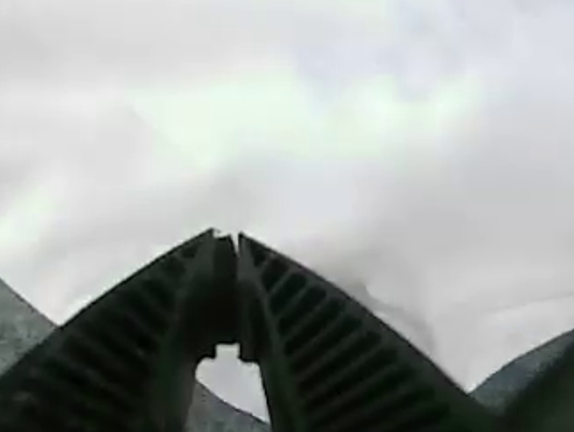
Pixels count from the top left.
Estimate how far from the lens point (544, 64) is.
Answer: Looks like 16.1 centimeters.
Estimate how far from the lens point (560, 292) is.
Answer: Looks like 18.3 centimeters.
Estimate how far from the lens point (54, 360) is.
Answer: Looks like 10.1 centimeters.
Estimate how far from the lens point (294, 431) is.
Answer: Looks like 9.5 centimeters.
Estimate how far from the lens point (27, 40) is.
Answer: Looks like 16.0 centimeters.
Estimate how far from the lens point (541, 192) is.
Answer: Looks like 17.3 centimeters.
